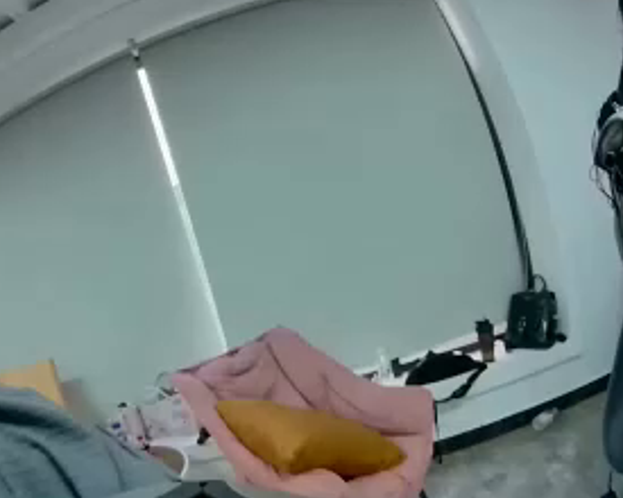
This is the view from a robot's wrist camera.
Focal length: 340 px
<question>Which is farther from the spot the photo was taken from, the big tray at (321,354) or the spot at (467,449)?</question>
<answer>I'd need a view that shows the big tray, and this one doesn't.</answer>
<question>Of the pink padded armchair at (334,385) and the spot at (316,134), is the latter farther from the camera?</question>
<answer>yes</answer>
